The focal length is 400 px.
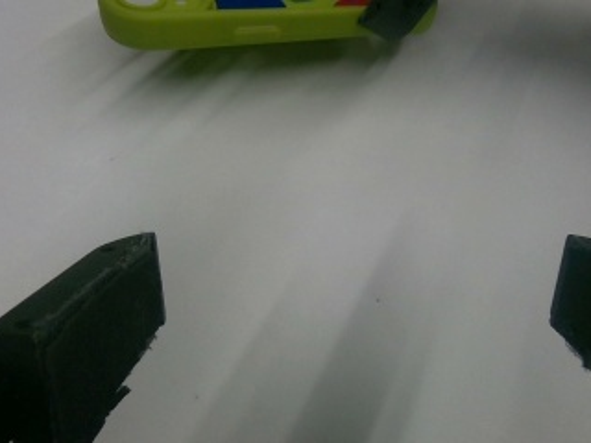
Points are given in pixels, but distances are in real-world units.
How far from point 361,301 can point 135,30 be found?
0.488 ft

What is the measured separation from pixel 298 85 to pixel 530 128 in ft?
0.419

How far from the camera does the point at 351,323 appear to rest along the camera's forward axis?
144 millimetres

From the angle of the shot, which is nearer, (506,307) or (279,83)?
(506,307)

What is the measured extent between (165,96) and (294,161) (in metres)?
0.069

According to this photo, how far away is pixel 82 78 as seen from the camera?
191 mm

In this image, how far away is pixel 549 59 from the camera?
0.799ft

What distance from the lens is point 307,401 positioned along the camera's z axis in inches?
5.10

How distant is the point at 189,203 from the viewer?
0.533ft

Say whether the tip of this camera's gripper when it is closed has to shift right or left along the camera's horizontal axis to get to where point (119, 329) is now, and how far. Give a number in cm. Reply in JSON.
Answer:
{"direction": "left", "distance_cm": 4.8}

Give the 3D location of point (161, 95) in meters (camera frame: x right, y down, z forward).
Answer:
(-0.062, -0.059, 0.191)

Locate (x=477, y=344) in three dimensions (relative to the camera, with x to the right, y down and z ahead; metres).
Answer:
(0.068, 0.046, 0.145)

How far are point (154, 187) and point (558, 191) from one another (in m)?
0.188

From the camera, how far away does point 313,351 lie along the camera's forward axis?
13.8 centimetres

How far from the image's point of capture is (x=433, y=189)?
18.0 centimetres

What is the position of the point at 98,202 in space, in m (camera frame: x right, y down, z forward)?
(-0.076, -0.008, 0.159)

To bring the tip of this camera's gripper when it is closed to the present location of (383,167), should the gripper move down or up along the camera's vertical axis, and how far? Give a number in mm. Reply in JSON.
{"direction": "up", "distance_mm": 32}

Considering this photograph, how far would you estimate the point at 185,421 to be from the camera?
0.124 meters

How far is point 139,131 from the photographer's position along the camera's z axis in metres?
0.179

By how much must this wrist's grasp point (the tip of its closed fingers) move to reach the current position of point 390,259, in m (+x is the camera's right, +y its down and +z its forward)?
(0.021, 0.009, 0.048)

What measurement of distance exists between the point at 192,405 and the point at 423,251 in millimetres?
102

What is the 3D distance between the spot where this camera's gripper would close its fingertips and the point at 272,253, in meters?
0.051

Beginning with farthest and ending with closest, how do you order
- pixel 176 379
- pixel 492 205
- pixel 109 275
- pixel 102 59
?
pixel 102 59 → pixel 492 205 → pixel 176 379 → pixel 109 275

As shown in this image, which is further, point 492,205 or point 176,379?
point 492,205

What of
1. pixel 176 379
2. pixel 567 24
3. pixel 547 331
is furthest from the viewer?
pixel 567 24

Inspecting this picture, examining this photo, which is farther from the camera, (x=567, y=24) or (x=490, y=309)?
(x=567, y=24)

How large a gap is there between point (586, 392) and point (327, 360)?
9.7cm
